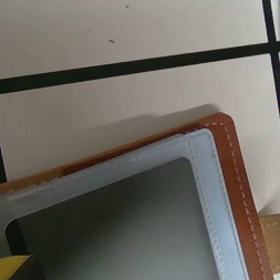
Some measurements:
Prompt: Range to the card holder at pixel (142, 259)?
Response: 12.3 centimetres

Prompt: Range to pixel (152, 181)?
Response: 12.4 centimetres

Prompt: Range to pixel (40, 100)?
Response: 12.3 centimetres

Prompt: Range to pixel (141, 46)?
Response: 13.5 centimetres

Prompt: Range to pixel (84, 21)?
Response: 12.7 centimetres

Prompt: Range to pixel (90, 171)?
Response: 11.8 centimetres

